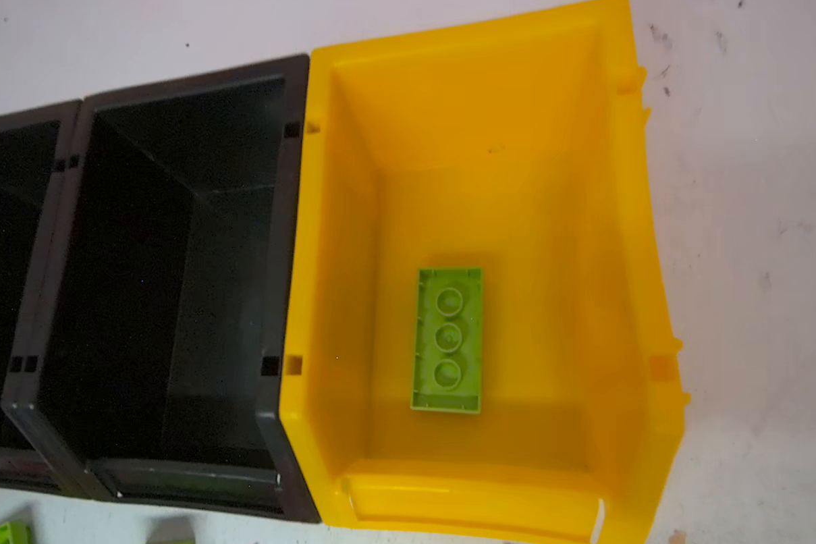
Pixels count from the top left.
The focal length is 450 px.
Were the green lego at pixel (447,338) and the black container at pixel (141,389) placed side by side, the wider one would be the black container.
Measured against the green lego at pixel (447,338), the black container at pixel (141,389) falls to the left in the image.
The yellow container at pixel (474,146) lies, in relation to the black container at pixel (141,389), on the right side of it in the image.
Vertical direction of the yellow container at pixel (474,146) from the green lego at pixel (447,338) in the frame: up
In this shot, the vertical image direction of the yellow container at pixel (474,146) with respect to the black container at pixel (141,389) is up.
